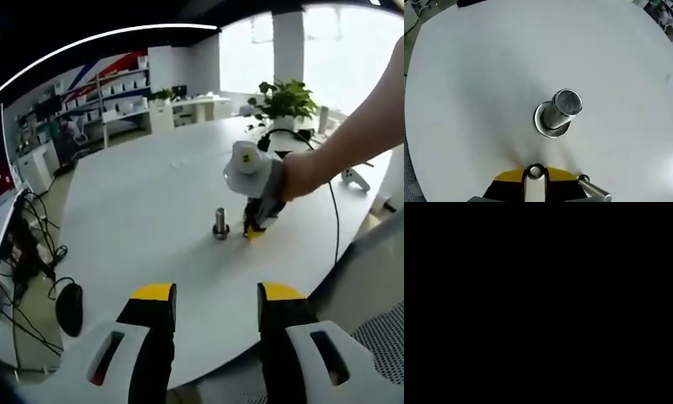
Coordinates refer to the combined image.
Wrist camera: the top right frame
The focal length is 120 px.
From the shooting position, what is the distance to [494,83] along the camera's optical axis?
145mm

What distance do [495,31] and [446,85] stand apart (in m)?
0.117

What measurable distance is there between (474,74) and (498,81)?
1.43 inches

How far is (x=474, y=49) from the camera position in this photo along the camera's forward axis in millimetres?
161

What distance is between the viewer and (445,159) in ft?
0.354

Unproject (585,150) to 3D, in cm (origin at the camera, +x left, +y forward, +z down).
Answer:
(-5.5, 12.9, 5.5)

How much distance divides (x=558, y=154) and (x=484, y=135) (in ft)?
0.274

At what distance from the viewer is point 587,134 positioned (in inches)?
5.33

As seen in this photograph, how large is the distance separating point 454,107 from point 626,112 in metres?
0.236

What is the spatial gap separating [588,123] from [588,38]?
0.149 metres

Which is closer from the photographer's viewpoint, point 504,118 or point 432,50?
point 504,118

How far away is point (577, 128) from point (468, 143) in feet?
0.413

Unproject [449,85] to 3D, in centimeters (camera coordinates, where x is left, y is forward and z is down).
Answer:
(12.0, 13.9, -2.4)

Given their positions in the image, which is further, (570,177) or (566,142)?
(566,142)

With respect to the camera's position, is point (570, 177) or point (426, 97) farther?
point (426, 97)

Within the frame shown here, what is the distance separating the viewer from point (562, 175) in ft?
0.278

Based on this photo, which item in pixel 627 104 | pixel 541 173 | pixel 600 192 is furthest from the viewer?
pixel 627 104

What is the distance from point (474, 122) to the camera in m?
0.127

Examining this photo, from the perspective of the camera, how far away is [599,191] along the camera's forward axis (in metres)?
0.073

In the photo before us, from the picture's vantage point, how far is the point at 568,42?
18.0 cm

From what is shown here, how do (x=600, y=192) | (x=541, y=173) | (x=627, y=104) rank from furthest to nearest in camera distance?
1. (x=627, y=104)
2. (x=541, y=173)
3. (x=600, y=192)

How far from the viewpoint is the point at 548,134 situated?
0.383 feet

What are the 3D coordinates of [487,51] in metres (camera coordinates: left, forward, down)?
(0.072, 0.161, -0.073)
